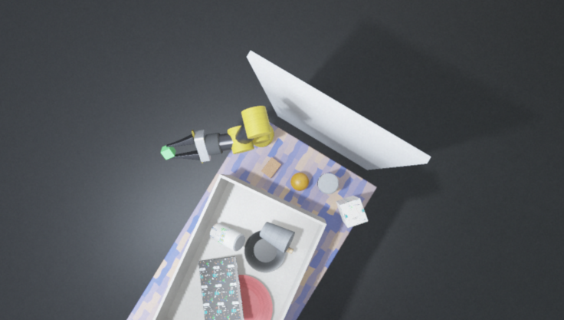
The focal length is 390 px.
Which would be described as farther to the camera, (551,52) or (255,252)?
(551,52)

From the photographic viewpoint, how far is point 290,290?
1.475m

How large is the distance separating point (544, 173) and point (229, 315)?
1.757 metres

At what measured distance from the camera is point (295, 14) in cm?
218.3

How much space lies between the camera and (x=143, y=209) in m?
2.198

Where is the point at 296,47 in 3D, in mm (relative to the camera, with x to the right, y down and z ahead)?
(79, -629, 2176)

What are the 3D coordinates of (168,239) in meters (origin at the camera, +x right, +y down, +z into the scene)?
(-0.631, 0.441, 2.181)

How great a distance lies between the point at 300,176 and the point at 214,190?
0.316 meters

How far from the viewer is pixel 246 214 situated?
1504 mm

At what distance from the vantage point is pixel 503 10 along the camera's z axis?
2.104m

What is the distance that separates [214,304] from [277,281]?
0.243 meters

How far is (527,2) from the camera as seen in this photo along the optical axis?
82.57 inches

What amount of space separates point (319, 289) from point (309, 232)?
0.762m

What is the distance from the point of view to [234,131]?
130.6 centimetres

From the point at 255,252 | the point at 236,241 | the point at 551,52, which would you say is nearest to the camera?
the point at 236,241

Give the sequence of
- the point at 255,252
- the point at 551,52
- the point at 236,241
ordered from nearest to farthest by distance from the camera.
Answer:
the point at 236,241 → the point at 255,252 → the point at 551,52

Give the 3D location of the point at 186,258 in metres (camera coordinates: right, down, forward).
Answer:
(-0.339, 0.351, 1.399)

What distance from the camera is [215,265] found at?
4.771ft

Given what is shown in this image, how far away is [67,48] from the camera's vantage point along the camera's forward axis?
227.0 cm

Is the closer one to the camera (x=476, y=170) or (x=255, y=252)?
(x=255, y=252)

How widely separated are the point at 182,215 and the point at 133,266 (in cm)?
39.5

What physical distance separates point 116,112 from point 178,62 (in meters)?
0.452

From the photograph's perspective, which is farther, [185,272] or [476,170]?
[476,170]
